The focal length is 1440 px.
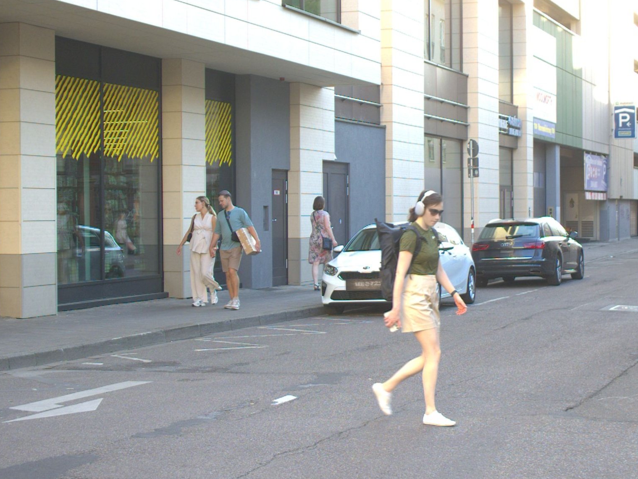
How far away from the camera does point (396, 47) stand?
2829cm

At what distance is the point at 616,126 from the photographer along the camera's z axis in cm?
6274

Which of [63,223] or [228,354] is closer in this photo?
[228,354]

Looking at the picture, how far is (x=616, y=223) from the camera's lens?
6564cm

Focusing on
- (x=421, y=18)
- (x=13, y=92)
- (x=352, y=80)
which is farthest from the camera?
(x=421, y=18)

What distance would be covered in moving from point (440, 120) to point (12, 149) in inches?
728

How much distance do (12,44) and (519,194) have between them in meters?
29.4

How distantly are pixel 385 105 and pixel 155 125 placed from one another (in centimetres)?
1100

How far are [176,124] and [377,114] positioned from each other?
9437mm

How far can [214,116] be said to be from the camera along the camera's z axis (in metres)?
23.6

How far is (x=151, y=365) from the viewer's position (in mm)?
15962

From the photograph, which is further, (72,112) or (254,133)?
(254,133)

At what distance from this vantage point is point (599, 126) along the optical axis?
192 ft

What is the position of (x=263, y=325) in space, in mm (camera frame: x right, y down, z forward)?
(-774, 1179, 19991)

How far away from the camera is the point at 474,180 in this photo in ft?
135

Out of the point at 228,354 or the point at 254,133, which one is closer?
the point at 228,354

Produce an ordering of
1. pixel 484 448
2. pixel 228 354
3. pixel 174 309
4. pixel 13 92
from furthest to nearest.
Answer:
pixel 174 309 > pixel 13 92 > pixel 228 354 > pixel 484 448

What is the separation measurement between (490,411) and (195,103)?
12.1 meters

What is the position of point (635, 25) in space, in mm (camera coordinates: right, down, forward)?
(14810, -9956, 67224)

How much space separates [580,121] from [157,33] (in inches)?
1495

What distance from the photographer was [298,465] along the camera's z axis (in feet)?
31.1

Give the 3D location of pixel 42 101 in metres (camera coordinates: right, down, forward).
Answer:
(-3.59, -1.77, 18.69)

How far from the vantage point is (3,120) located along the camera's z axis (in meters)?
18.6
